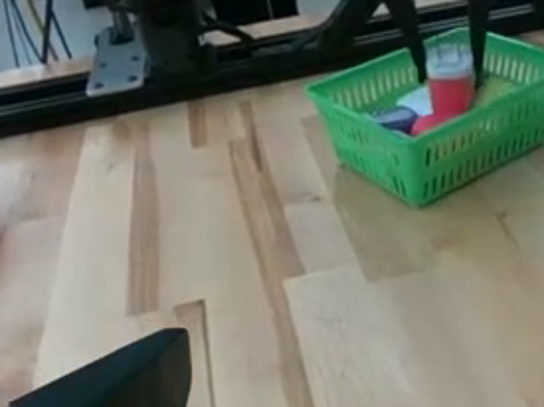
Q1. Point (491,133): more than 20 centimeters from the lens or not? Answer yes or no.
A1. Yes.

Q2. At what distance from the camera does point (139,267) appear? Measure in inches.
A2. 15.5 inches.

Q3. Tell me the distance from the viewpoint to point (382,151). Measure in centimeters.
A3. 39.0 centimeters.

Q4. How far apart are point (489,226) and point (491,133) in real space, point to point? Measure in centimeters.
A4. 6.5 centimeters.

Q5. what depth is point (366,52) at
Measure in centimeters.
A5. 60.1 centimeters.

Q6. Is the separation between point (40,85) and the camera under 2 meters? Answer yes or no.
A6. Yes.

